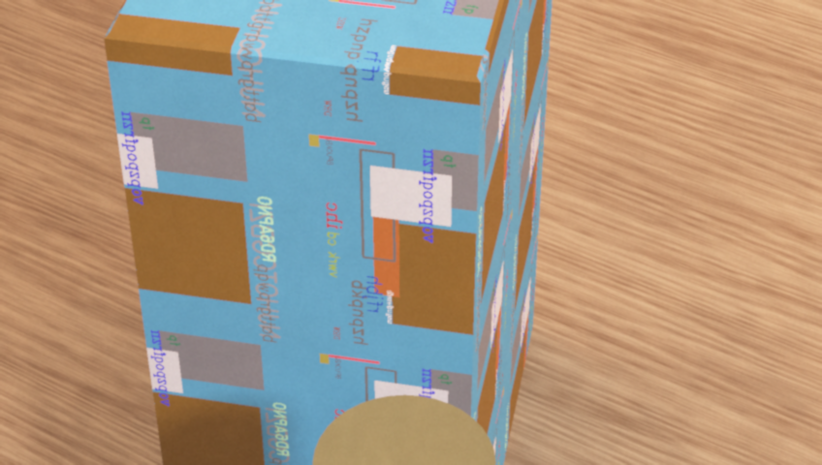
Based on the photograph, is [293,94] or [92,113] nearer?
[293,94]

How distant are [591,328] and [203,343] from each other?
0.519ft

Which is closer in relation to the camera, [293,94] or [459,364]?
[293,94]

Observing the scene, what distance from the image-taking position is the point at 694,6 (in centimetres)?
61.1

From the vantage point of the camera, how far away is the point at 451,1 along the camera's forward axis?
328 mm

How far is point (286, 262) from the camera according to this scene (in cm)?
34.8

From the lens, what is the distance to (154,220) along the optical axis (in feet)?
1.14

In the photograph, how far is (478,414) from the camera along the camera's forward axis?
0.38 m

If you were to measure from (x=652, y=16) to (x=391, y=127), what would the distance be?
302 mm

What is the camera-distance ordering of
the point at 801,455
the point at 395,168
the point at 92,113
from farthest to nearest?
the point at 92,113, the point at 801,455, the point at 395,168

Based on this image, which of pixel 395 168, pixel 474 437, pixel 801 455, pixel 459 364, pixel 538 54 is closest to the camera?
pixel 474 437

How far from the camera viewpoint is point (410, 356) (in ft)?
1.18

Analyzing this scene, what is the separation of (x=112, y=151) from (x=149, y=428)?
0.375 feet

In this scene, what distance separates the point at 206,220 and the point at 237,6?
0.04m

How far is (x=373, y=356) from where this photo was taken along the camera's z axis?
36.0cm

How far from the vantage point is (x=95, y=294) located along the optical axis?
0.51 m

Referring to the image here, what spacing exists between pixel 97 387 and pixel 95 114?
116 mm

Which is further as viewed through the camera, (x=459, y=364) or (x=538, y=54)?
(x=538, y=54)

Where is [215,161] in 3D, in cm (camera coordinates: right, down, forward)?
(-3.6, -1.3, 33.5)

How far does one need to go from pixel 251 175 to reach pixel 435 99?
0.134ft

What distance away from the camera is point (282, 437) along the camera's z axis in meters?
0.38

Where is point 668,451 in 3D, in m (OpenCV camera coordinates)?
(0.065, 0.055, 0.464)

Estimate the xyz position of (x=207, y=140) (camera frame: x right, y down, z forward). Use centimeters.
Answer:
(-3.7, -1.7, 33.2)
